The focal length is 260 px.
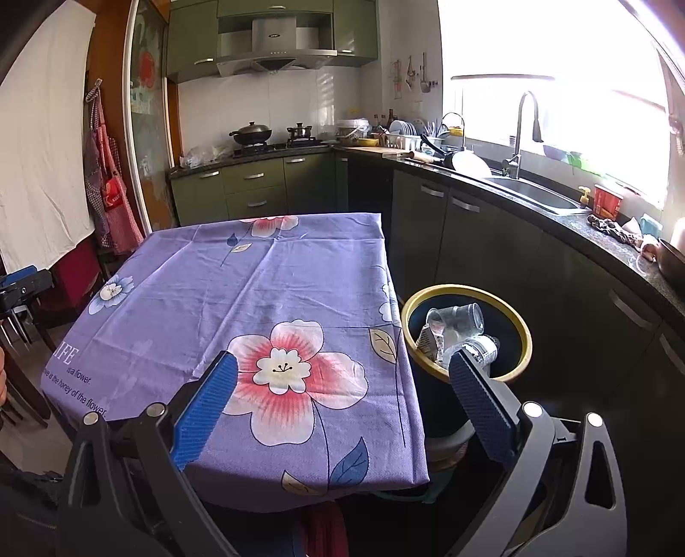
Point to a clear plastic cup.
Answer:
(460, 319)

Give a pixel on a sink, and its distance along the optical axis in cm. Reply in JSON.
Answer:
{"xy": [539, 197], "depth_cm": 80.9}

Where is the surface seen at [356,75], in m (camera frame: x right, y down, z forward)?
(0.176, -2.056, 2.011)

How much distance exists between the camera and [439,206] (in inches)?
36.64

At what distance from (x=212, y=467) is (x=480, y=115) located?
6.143 feet

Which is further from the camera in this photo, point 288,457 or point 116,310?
point 116,310

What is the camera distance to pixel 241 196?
5.974 feet

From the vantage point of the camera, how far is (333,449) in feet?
0.66

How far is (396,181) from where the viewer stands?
1177 millimetres

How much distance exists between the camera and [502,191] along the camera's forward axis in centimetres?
67.9

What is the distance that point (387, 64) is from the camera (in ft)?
5.43

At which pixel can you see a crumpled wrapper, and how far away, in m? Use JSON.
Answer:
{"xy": [428, 340], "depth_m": 0.343}

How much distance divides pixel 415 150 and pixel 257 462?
166.4cm

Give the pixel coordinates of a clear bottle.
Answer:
(481, 347)

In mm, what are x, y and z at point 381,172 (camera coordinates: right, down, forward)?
(222, -580, 1289)

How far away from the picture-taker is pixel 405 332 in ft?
1.25

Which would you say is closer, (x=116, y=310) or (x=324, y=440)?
(x=324, y=440)

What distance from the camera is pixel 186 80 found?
150.6cm

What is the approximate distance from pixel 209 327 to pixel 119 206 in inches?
50.95

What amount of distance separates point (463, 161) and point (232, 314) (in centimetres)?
110.7

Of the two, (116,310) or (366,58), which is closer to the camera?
(116,310)
